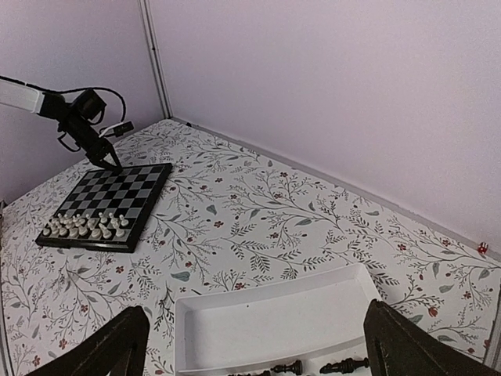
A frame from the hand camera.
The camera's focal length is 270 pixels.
[request] Does the white tray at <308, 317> lie on the left-hand or right-hand side of the gripper?
[reply] right
[request] Is the black pawn at <298, 364> less than 10 cm from the gripper's fingertips?
[reply] No
[request] Which way is the floral cloth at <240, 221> from the fingertips, left or right, and how far (centimetres)? Just the number. Positive means right.
[reply] -2.0
[request] How far forward is the white tray, measured from the fingertips along where the gripper points (centimetres)? Just the number.
[reply] 15.4
[request] How far does the hand need to go straight ahead to be even with the floral cloth (centimetres)? Just the number.
[reply] 35.1
